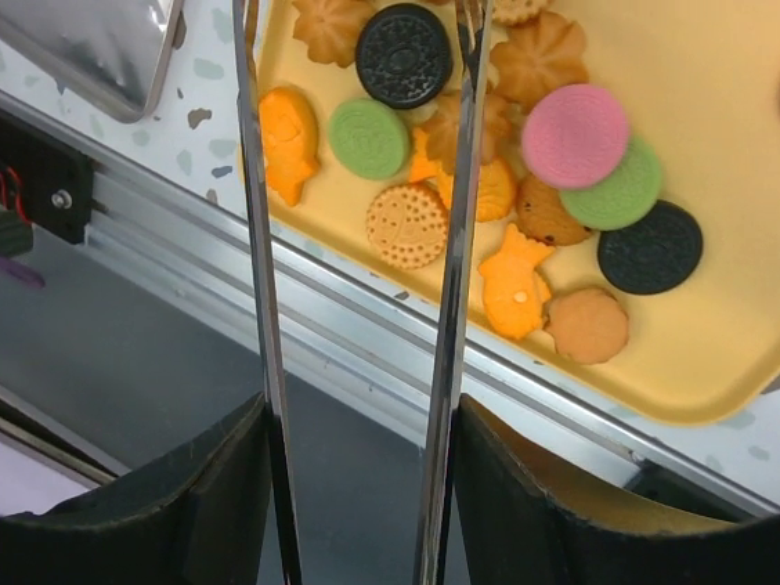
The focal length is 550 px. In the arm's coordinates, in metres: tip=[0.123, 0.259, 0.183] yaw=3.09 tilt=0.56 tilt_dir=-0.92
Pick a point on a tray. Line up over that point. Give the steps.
Tray: at (693, 68)
Spot straight below the gripper: (487, 239)
Gap right in the image ≈ 0.081 m
Gap up in the image ≈ 0.083 m
Image right, in the arm's axes = (cos(yaw), sin(yaw)) = (cos(3.09), sin(3.09)) = (-0.999, 0.052)
Image up, in the arm's axes = (-sin(yaw), cos(yaw)) = (-0.052, -0.999)
Move = gap right · image right + gap up · image up = 0.081 · (-0.999, 0.052) + 0.083 · (-0.052, -0.999) = (-0.085, -0.079) m
Target = tip + move = (0.123, 0.259) + (-0.085, -0.079) = (0.038, 0.180) m
Length of the move = √((-0.085)² + (-0.079)²) = 0.116 m
Lined up before the move (within 0.02 m)? 0.116 ≥ 0.02, so no
